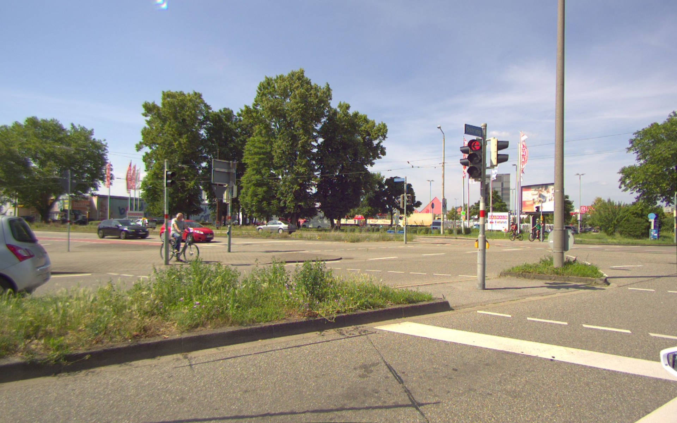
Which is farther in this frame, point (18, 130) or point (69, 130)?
point (69, 130)

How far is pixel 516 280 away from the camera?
8.24 metres

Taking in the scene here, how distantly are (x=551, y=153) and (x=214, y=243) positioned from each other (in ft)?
58.3

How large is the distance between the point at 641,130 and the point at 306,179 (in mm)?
40658

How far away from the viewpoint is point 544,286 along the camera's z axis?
295 inches

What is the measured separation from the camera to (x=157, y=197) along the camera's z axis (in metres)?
59.4

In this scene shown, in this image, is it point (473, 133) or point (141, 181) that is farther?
point (141, 181)

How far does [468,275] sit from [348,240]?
1443cm

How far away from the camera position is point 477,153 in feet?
24.1

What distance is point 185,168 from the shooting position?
56.6 metres

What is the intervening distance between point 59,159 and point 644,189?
3673 inches

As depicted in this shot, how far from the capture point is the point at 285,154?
48.4 m

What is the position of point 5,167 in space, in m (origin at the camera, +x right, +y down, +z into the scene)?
(-60.92, -8.10, 63.00)

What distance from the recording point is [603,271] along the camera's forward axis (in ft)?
32.0

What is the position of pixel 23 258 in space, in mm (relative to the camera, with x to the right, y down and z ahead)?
(-4780, 644, 5231)

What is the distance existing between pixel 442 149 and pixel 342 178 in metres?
21.6

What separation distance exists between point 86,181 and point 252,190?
4745 cm

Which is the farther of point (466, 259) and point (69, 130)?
point (69, 130)

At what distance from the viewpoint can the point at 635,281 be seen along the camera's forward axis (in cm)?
824

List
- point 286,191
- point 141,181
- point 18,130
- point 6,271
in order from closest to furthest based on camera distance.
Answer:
1. point 6,271
2. point 286,191
3. point 141,181
4. point 18,130

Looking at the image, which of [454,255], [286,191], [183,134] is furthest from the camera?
[183,134]

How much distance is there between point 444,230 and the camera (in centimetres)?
4126

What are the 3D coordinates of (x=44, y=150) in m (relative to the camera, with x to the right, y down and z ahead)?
(-57.57, -11.86, 67.37)
